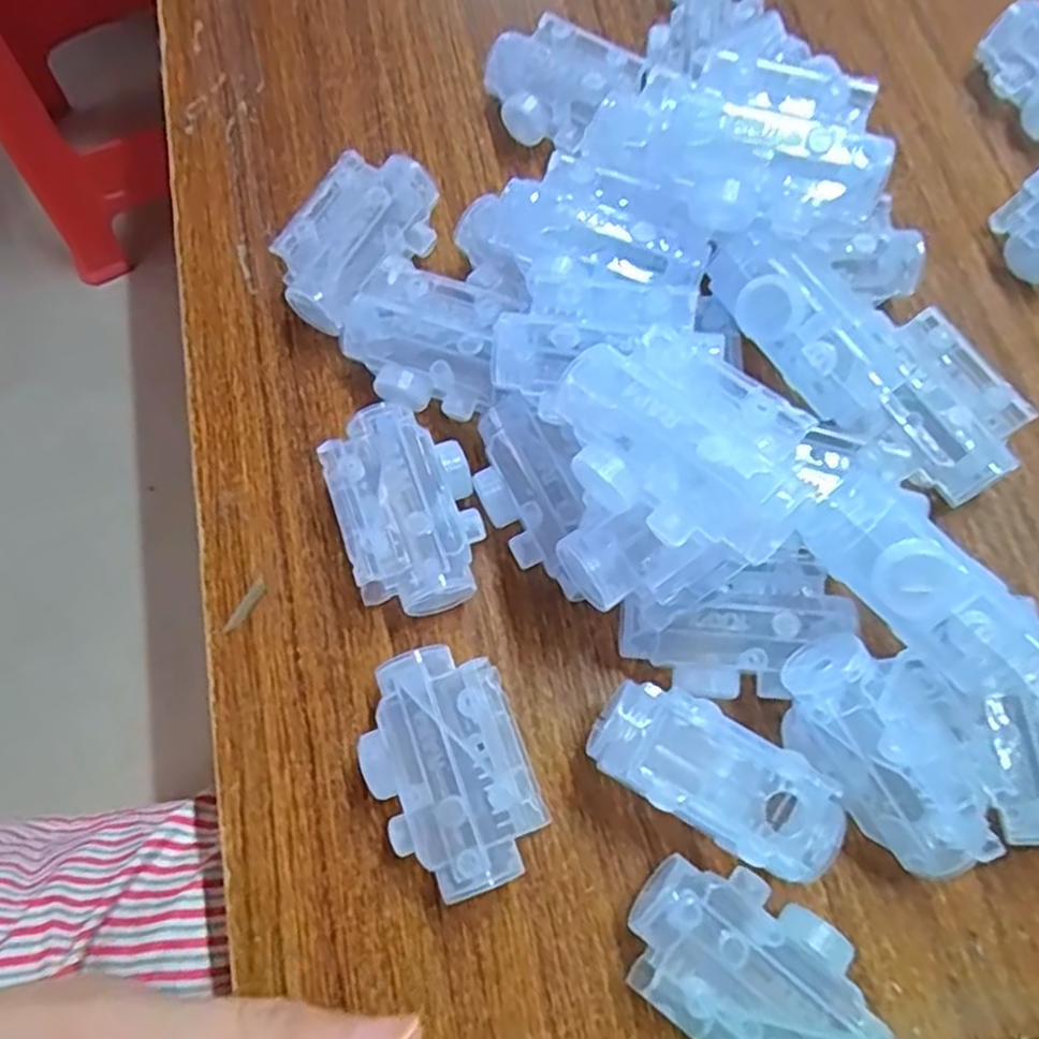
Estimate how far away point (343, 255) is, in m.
0.28
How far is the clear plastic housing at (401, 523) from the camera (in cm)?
25.7
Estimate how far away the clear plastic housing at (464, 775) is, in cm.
23.1
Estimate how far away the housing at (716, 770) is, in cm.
22.4
